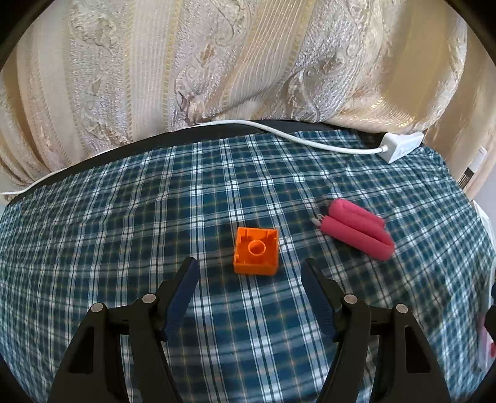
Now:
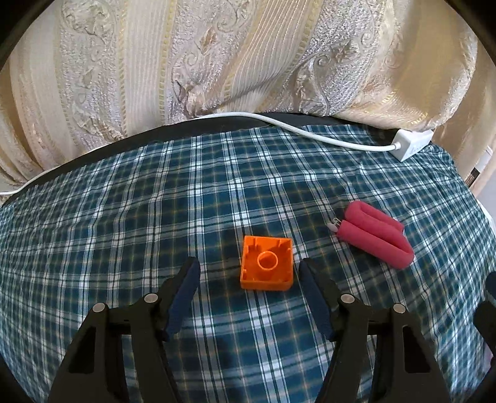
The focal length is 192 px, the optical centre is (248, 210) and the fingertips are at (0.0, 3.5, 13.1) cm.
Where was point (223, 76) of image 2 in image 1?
[221, 87]
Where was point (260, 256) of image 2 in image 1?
[250, 244]
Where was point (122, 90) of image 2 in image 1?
[128, 98]
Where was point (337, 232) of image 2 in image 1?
[321, 226]
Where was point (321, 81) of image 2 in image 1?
[311, 90]
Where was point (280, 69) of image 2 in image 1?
[273, 81]
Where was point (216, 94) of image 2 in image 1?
[214, 104]
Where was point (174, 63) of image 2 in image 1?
[177, 75]
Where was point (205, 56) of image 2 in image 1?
[205, 69]
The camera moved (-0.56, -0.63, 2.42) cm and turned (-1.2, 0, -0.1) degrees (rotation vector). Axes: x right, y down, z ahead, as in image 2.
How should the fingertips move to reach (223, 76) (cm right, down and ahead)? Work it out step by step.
In image 1: (221, 87)
Lens distortion: too large to triangulate
Estimated depth ≈ 19.4 cm
Right of the camera ≈ -3.1 cm
Down from the camera ≈ -16.6 cm
Offset = (right, down, depth) - fingertips = (-3.1, -16.6, 19.4) - (0.0, 3.5, 13.1) = (-3.1, -20.1, 6.3) cm
Between the fingers? no
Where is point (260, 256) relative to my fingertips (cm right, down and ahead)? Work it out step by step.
In image 1: (250, 244)
Lens distortion: small
Without the rotation = (250, 244) rotated by (1.2, 0, 0.1) degrees = (250, 240)
Disparity in y = 240 - 256 = -16 px
Pixels from centre = 240 - 210 = 30 px
Depth = (focal length * move down - pixels from centre * move ahead) / disparity = (192 * (-0.63) - 30 * 2.42) / (-16) = (-120.96 - 72.6) / (-16) = -193.56 / (-16) = 12.1 cm
Right of the camera = (x - centre x) * depth / focal length = (260 - 248) * 12.1 / 192 = 0.8 cm
Down from the camera = (y - centre y) * depth / focal length = (256 - 210) * 12.1 / 192 = 2.9 cm
Offset = (right, down, depth) - fingertips = (0.8, 2.9, 12.1) - (0.0, 3.5, 13.1) = (0.8, -0.6, -1.0) cm
Between the fingers? yes
